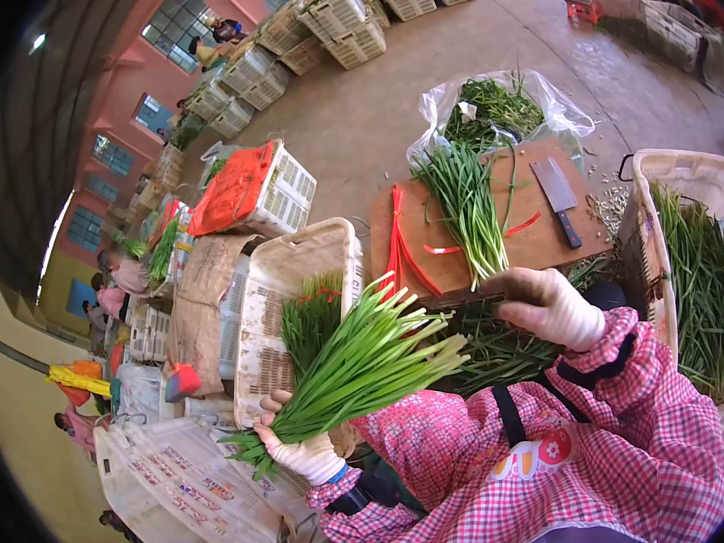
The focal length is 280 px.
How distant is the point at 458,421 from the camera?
450mm

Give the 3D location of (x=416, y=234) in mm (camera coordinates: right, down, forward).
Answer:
(146, -100, 735)

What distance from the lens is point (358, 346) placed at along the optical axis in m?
0.361

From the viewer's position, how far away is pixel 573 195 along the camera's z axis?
0.519 metres

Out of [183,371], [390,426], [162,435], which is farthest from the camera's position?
[183,371]

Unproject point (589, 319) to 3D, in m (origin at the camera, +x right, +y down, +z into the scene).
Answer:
(0.230, 0.051, 0.211)

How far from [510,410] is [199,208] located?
197.1 cm

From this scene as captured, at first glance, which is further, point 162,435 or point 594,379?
point 162,435

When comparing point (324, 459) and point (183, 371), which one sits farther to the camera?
point (183, 371)

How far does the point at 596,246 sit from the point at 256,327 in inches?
43.64

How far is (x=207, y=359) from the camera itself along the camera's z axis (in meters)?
1.090

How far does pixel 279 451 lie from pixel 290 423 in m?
0.051

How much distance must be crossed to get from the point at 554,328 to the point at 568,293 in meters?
0.038

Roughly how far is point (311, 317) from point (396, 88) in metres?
1.670

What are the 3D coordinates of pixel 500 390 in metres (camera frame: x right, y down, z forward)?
(0.287, 0.254, 0.498)

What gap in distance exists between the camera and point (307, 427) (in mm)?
336

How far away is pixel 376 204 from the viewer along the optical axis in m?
0.851

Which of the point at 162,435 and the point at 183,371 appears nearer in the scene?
the point at 162,435

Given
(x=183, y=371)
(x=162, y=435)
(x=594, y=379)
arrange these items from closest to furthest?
(x=594, y=379) → (x=162, y=435) → (x=183, y=371)

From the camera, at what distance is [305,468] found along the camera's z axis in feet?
1.034

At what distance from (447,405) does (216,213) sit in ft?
4.578

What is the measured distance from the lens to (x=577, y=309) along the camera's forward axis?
215 millimetres

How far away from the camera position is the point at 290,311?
3.576 feet
